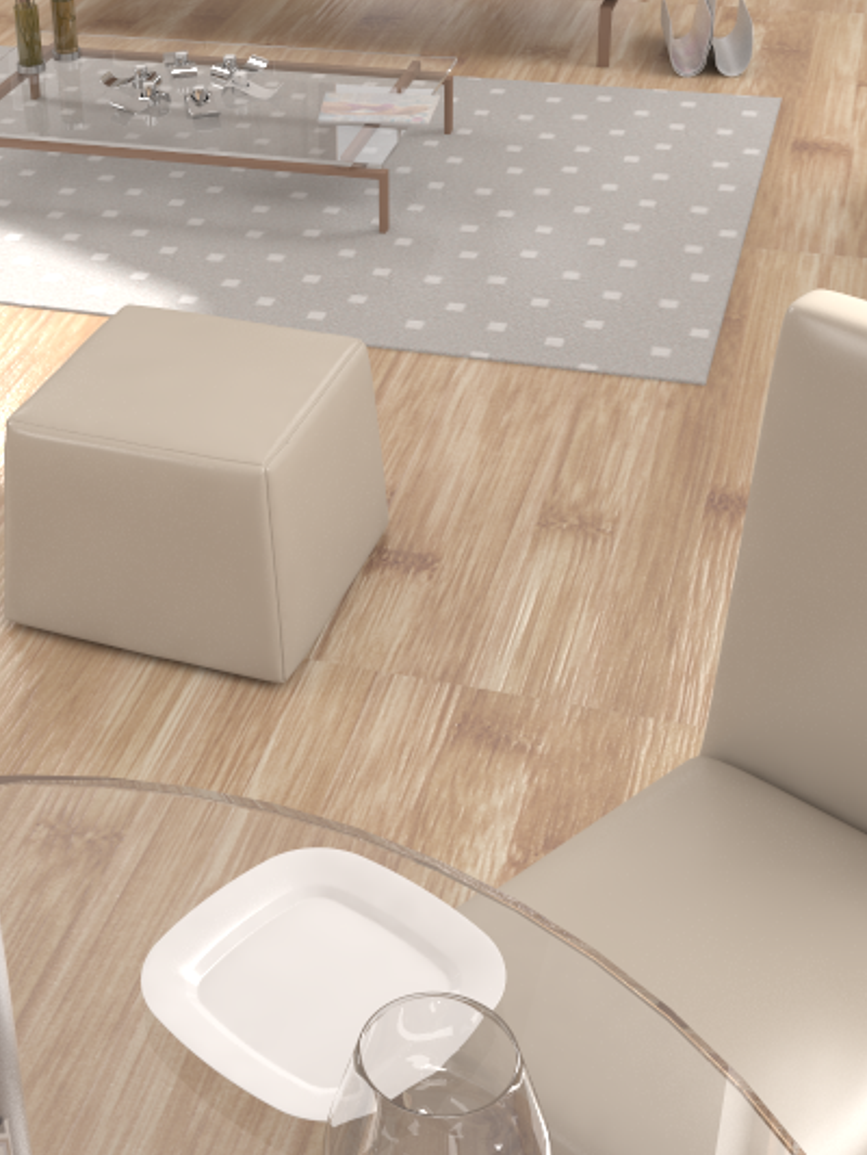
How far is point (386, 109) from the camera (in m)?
4.567
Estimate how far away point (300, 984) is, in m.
1.366
